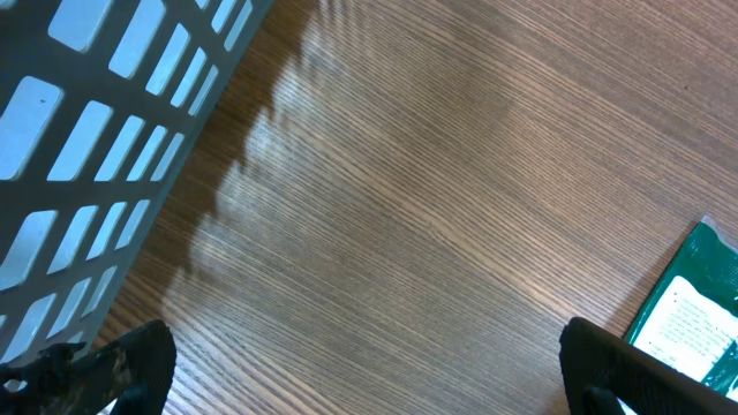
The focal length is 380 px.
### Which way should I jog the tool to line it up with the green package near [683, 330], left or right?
Right

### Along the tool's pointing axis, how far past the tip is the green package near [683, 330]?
About 117 mm

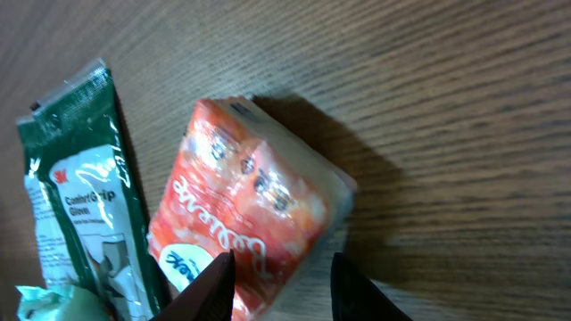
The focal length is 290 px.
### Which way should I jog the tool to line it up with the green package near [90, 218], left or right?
Left

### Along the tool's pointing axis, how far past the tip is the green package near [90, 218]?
About 63 mm

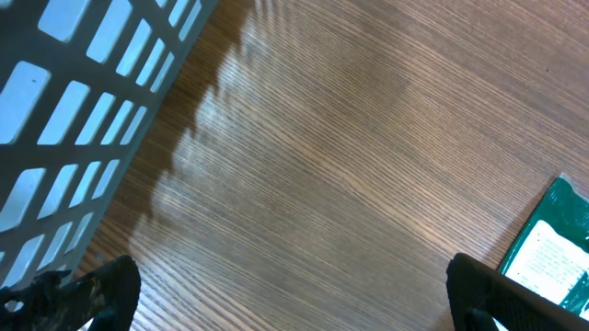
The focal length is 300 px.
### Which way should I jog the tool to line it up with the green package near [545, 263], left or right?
Right

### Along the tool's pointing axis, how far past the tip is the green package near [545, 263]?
About 108 mm

